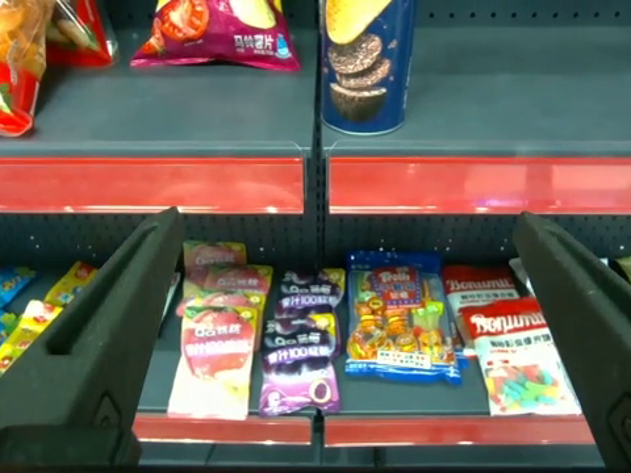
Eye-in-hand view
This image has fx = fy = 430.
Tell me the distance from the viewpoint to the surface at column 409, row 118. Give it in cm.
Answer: 33
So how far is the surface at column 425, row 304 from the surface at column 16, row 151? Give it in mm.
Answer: 557
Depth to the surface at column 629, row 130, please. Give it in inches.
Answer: 12
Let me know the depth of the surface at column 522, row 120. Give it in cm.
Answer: 33
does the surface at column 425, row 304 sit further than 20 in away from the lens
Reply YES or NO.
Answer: YES.
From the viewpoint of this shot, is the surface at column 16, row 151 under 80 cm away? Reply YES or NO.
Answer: YES.
